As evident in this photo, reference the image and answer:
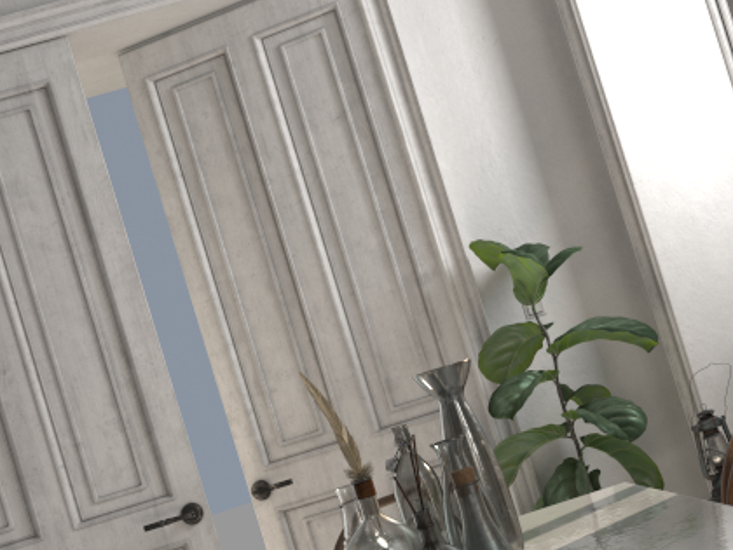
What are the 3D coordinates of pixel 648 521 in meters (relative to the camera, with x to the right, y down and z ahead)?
(0.51, 0.45, 2.78)

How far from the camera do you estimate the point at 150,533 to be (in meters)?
5.75

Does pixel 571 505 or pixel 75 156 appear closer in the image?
pixel 571 505

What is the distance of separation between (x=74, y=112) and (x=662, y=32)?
2.19 m

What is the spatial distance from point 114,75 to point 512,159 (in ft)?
6.07

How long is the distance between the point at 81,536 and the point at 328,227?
1467mm

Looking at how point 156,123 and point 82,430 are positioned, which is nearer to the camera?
point 82,430

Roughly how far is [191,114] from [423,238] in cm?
109

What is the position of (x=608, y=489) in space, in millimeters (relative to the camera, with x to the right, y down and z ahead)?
(583, 519, 3691)

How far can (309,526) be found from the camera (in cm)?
609

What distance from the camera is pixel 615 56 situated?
553cm

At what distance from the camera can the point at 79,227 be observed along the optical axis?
5.88 metres

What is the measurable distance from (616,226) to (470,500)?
11.8 feet

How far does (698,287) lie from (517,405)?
83cm

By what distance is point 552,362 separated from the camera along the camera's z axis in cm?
578

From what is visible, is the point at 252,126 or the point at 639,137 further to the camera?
the point at 252,126

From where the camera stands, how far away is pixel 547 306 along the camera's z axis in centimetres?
581

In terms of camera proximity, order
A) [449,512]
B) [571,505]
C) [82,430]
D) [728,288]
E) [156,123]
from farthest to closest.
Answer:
[156,123], [82,430], [728,288], [571,505], [449,512]

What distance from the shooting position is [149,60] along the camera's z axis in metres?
6.28

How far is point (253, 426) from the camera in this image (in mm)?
6151

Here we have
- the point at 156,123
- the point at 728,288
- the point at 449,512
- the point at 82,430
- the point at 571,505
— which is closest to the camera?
the point at 449,512

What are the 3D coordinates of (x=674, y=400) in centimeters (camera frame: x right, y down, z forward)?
(116, 48, 577)

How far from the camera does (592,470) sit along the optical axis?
5533 millimetres
